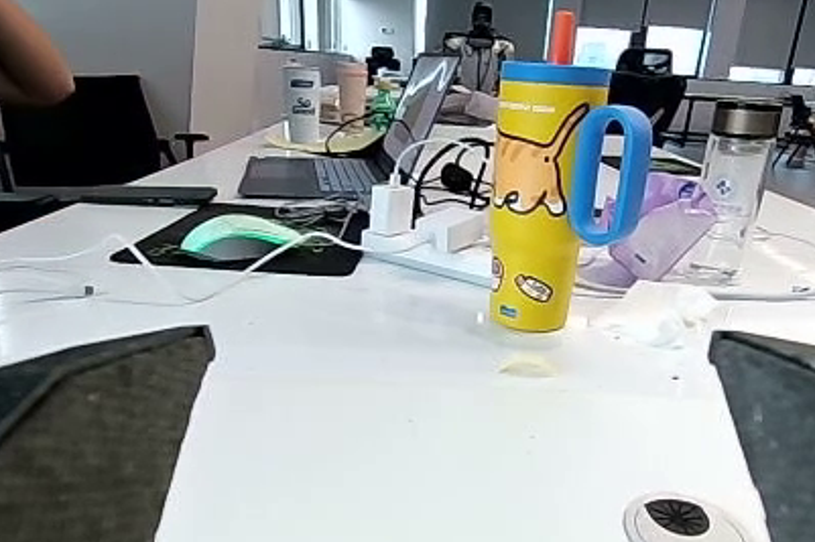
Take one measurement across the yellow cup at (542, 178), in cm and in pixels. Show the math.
Actual span ≈ 20.2 cm
Edges: (524, 329), (557, 65)
Apparent span = √((557 − 524)² + (329 − 65)²) = 266 px
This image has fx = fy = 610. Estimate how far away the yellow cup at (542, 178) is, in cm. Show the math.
Distance = focal length × actual span / apparent span = 610 × 20.2 / 266 = 46.3 cm
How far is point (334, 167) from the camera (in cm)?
107.2
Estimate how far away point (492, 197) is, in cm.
48.8
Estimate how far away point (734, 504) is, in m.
0.31
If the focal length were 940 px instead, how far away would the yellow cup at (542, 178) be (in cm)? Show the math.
Distance = focal length × actual span / apparent span = 940 × 20.2 / 266 = 71.4 cm
